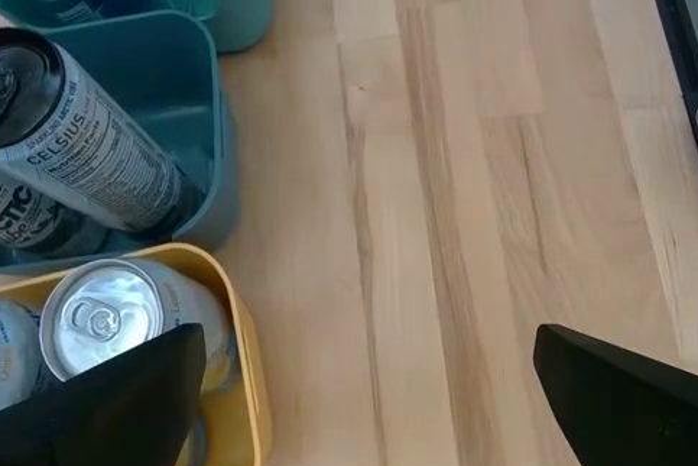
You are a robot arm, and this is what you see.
<question>To reach the blue-and-silver soda can at pixel (26,112), how far do I go left or right, up or down, forward or back? Tell me briefly.</question>
<answer>13 cm to the left, 5 cm up and 10 cm forward.</answer>
<question>Measured only along the gripper's pointing direction, how far away from the fingertips is the teal tray at pixel (155,70)? Tell me briefly.</question>
<answer>25 cm ahead.</answer>
<question>Vertical misalignment, gripper frame, to the teal tray at pixel (155,70): how much and which way? Answer in a sentence.</question>
<answer>The teal tray at pixel (155,70) is 7 cm up.</answer>
<question>Tell me which way, left or right, the TCP should go for the teal tray at pixel (155,70). Tell me briefly.</question>
<answer>Left.</answer>
